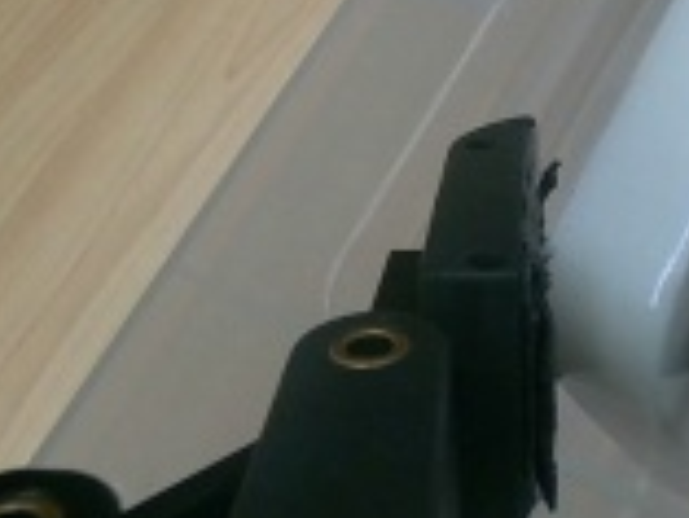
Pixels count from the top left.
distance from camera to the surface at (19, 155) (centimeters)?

Approximately 38.7 cm.

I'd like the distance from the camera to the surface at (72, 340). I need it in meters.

I'd estimate 0.360 m.

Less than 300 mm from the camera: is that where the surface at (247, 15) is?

no

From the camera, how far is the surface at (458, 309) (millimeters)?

I'd say 85 mm.

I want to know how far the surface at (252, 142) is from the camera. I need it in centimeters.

About 36.9 cm from the camera.

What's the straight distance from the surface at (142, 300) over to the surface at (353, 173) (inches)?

I get 3.4 in.

